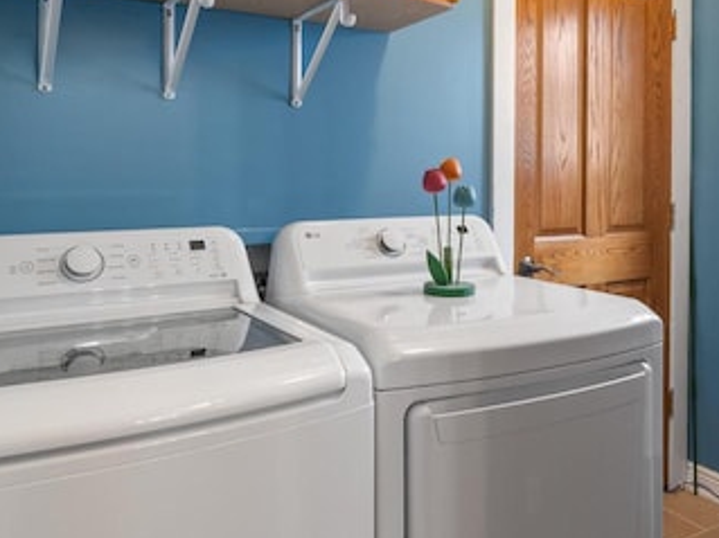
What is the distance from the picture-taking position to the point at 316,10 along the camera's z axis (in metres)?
1.78

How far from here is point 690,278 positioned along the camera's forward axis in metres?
2.85

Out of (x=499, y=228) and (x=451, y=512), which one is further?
(x=499, y=228)

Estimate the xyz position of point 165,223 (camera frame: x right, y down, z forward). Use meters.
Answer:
(-0.48, -0.12, 1.79)

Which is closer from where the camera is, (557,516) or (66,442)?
(66,442)

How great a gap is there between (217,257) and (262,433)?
698 mm

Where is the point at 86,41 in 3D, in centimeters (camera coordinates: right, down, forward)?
(-64, -54, 167)

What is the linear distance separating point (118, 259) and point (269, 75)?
0.67 m

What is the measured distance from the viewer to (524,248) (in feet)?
7.92

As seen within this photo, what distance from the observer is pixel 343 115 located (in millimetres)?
2025

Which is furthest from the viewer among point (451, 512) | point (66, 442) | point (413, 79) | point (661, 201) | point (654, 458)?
point (661, 201)

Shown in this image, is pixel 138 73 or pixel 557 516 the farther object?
pixel 138 73

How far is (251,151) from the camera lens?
1890 millimetres

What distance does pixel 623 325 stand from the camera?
138 centimetres

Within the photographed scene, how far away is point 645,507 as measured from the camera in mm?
1436

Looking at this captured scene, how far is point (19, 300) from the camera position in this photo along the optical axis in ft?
4.74

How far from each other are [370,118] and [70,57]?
819 mm

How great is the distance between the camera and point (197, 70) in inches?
71.1

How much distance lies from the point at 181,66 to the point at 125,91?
0.48ft

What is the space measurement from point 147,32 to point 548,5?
1.39 metres

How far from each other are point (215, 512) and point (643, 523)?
0.90m

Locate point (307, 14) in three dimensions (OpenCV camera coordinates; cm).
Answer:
(-13, -66, 183)

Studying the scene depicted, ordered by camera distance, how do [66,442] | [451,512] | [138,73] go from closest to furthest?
[66,442] → [451,512] → [138,73]
